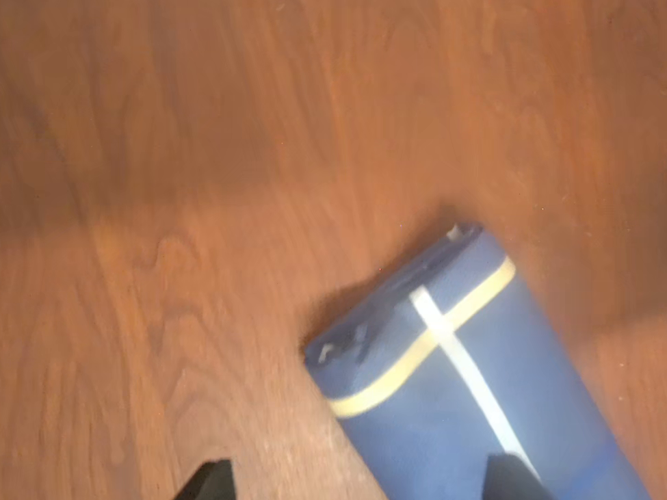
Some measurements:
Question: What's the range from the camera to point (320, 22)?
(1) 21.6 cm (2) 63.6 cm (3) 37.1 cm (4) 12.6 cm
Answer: (1)

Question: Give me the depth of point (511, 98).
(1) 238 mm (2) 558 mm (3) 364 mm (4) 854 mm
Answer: (1)

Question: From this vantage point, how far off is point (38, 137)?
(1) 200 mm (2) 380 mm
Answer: (1)

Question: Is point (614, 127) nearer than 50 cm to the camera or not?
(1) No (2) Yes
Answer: (2)

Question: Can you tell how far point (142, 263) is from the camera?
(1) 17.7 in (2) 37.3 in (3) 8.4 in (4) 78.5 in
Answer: (3)

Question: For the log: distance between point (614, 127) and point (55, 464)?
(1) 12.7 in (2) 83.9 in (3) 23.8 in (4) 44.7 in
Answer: (1)

